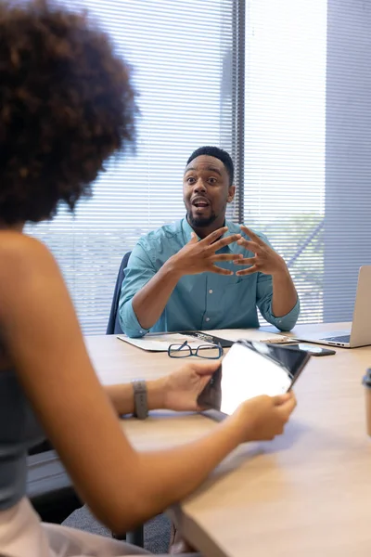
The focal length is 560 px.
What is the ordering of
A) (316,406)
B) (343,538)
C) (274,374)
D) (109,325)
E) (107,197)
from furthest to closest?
(107,197), (109,325), (316,406), (274,374), (343,538)

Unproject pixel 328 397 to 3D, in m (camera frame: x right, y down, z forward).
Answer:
(0.31, 0.26, 1.22)

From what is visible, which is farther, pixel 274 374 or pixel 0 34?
pixel 274 374

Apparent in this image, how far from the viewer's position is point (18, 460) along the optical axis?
73cm

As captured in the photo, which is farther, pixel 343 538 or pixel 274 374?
pixel 274 374

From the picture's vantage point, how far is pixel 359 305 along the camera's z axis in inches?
67.2

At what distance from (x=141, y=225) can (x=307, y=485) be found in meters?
2.77

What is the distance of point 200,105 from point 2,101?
303cm

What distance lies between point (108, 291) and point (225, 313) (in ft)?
3.91

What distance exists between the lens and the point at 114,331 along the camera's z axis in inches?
94.3

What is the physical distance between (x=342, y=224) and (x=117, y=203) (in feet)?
5.71

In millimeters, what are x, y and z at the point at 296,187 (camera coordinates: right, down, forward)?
(775, -632, 3900)

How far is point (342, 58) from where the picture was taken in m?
4.00

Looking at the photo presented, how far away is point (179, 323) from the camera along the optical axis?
7.58ft

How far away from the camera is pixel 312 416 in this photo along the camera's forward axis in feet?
3.55

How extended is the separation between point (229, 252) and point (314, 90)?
1922 mm

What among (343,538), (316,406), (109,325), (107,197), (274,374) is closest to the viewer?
(343,538)

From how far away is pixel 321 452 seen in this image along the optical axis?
885 millimetres

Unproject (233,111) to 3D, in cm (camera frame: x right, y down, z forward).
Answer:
(31, -109, 366)

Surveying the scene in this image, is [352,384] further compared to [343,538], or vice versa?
[352,384]

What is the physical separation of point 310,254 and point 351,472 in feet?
10.8

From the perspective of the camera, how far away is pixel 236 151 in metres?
3.70

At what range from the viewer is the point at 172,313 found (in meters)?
2.35
